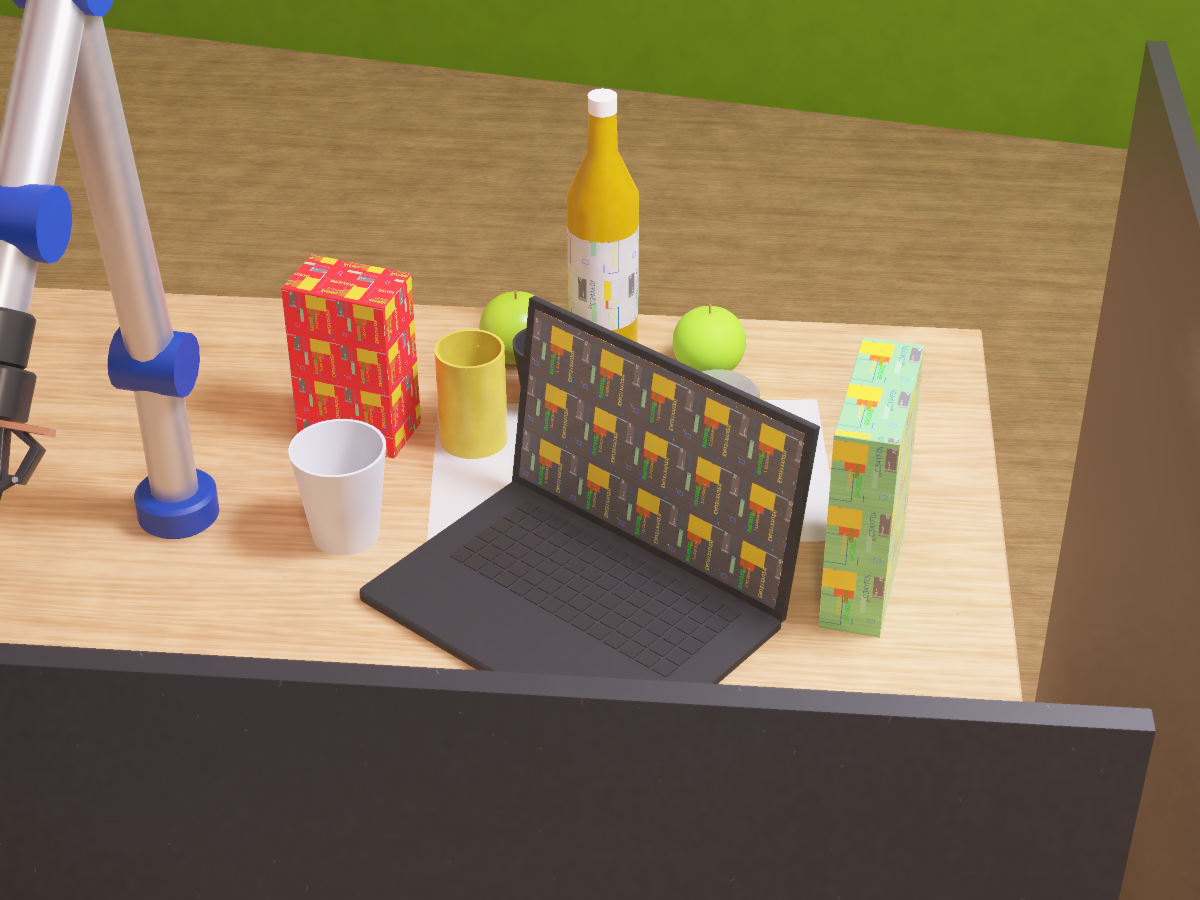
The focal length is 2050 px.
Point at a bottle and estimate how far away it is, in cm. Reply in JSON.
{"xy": [603, 227], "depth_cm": 213.5}
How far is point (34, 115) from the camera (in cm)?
158.5
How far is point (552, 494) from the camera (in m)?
2.02
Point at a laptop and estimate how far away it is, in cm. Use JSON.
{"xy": [617, 522], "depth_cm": 197.0}
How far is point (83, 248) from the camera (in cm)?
407.5
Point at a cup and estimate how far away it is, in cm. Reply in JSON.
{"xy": [344, 497], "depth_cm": 191.8}
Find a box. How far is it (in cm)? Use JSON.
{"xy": [870, 485], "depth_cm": 177.6}
